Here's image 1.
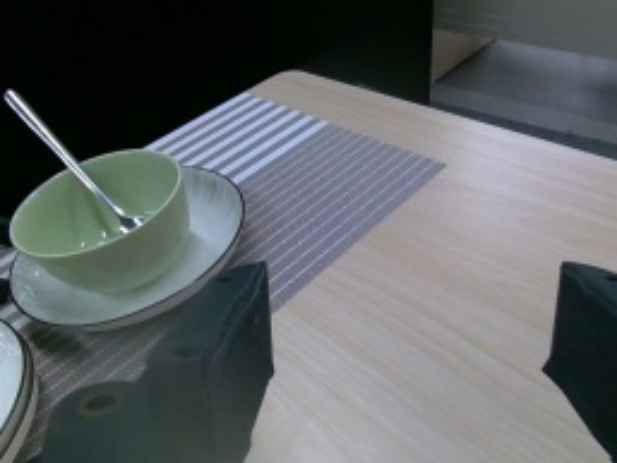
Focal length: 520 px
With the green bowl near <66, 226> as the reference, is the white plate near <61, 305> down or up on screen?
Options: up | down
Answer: down
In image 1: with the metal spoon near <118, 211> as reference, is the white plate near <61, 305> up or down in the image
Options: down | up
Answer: down
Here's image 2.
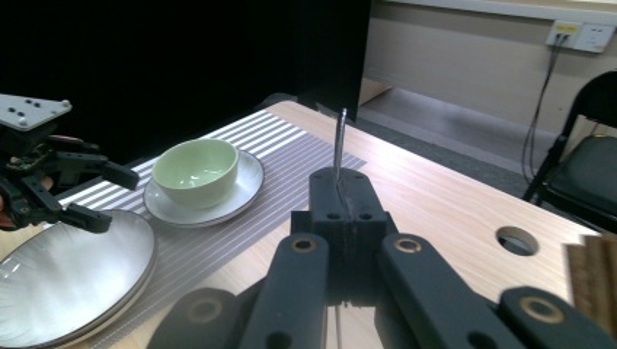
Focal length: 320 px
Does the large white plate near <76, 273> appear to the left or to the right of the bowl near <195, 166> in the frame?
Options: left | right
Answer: left
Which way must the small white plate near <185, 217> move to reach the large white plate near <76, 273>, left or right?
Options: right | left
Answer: left
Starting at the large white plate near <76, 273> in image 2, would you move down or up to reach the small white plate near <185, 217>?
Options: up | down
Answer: up
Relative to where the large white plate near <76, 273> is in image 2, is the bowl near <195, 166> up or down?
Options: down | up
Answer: up
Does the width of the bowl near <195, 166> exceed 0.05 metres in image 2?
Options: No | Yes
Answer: Yes
